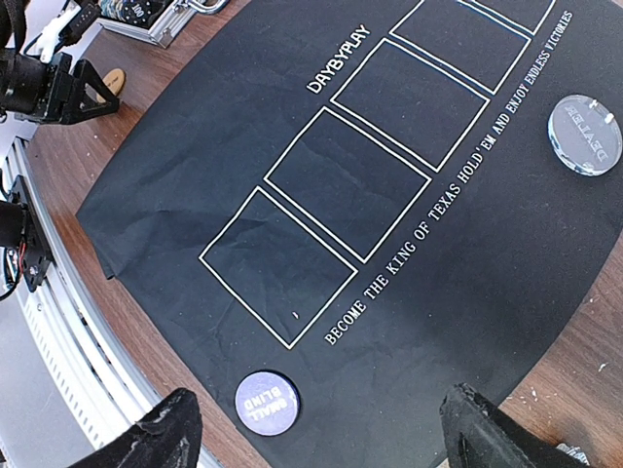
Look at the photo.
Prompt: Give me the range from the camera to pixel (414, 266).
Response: Around 7.9 inches

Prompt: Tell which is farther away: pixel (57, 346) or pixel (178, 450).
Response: Pixel (57, 346)

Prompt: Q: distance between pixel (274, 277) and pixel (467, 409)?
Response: Around 6.4 inches

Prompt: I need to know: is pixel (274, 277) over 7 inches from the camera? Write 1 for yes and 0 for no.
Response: 1

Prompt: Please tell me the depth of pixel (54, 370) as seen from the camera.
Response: Around 11.3 inches

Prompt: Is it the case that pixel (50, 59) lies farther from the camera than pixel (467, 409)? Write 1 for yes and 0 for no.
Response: 1

